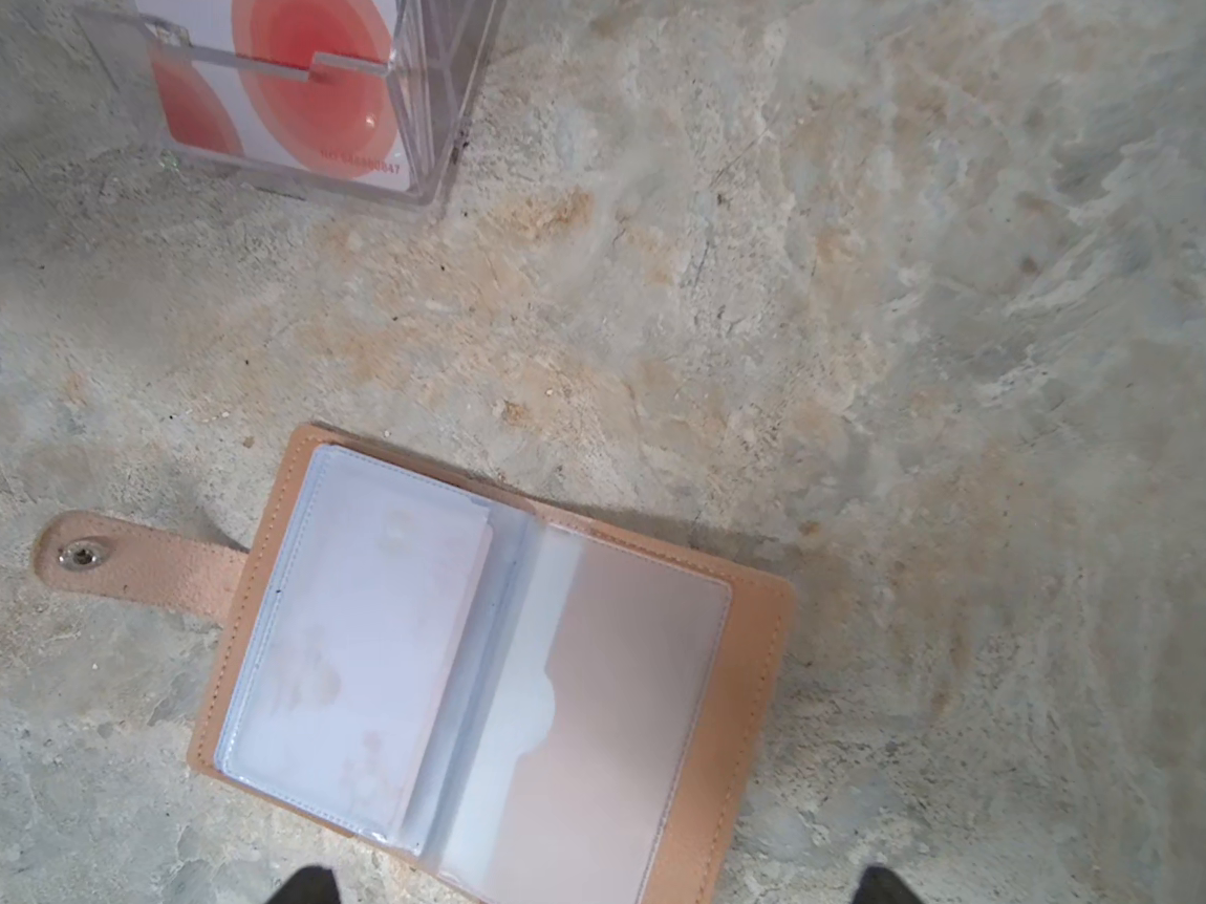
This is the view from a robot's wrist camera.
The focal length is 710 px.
[request] Give me the range from the camera to the card holder at x=493, y=682. Tell me briefly.
[reply] From where the picture was taken, the card holder at x=493, y=682 is about 8.3 in away.
[request] Quick question, how long is the card holder at x=493, y=682? Tell me briefly.
[reply] In real life, the card holder at x=493, y=682 is about 6.4 in long.
